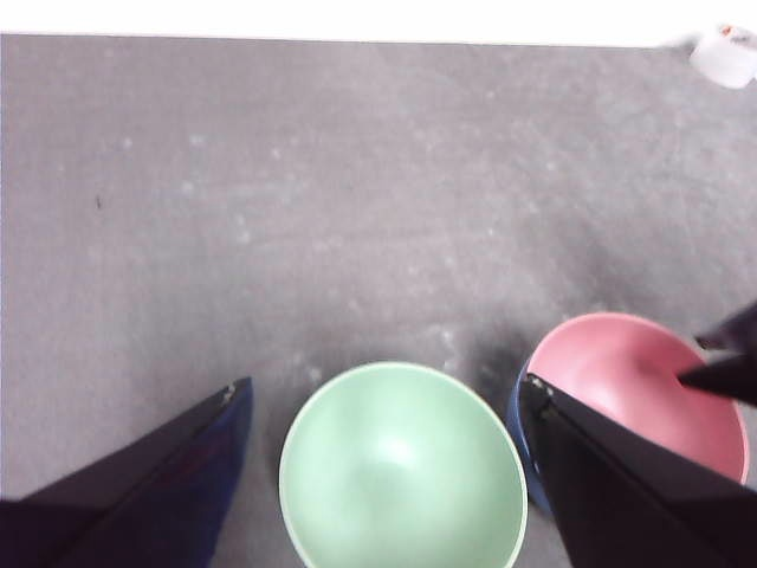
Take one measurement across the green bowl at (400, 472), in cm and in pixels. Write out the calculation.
True span ≈ 15.2 cm
Edges: (280, 465), (519, 465)
Span in the image = 519 − 280 = 239 px
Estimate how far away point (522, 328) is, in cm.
51.0
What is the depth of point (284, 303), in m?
0.470
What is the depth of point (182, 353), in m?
0.421
